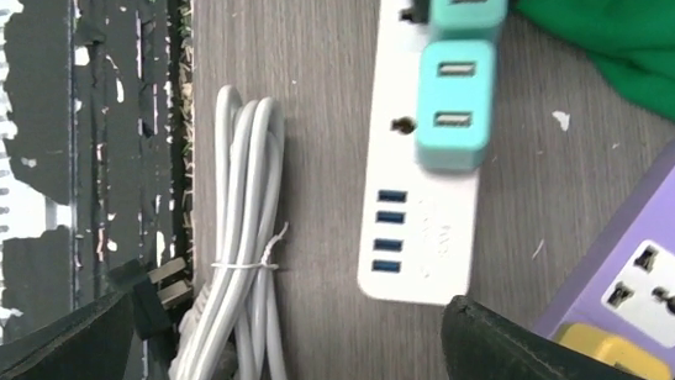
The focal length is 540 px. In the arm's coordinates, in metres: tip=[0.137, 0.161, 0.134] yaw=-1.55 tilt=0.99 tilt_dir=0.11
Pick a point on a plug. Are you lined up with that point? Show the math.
Plug: at (458, 62)
Going straight down, the gripper lands at: (321, 304)
Offset right in the image ≈ 0.059 m
Offset up in the image ≈ 0.089 m
Image right, in the arm's axes = (cos(yaw), sin(yaw)) = (cos(-1.55), sin(-1.55)) = (0.021, -1.000)
Image up, in the arm's axes = (-sin(yaw), cos(yaw)) = (1.000, 0.021)
Move = offset right × image right + offset up × image up = 0.059 × (0.021, -1.000) + 0.089 × (1.000, 0.021) = (0.090, -0.057) m
New position = tip + move = (0.137, 0.161) + (0.090, -0.057) = (0.227, 0.104) m
Distance to move = √(0.090² + (-0.057)²) = 0.107 m
Lined up (within 0.02 m)? 0.107 ≥ 0.02, so no
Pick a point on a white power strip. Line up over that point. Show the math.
White power strip: at (417, 204)
Going straight down, the gripper lands at: (321, 304)
Offset right in the image ≈ 0.046 m
Offset up in the image ≈ 0.044 m
Image right, in the arm's axes = (cos(yaw), sin(yaw)) = (cos(-1.55), sin(-1.55)) = (0.021, -1.000)
Image up, in the arm's axes = (-sin(yaw), cos(yaw)) = (1.000, 0.021)
Move = offset right × image right + offset up × image up = 0.046 × (0.021, -1.000) + 0.044 × (1.000, 0.021) = (0.045, -0.045) m
New position = tip + move = (0.137, 0.161) + (0.045, -0.045) = (0.182, 0.116) m
Distance to move = √(0.045² + (-0.045)²) = 0.064 m
Lined up already (within 0.02 m)? 0.064 ≥ 0.02, so no
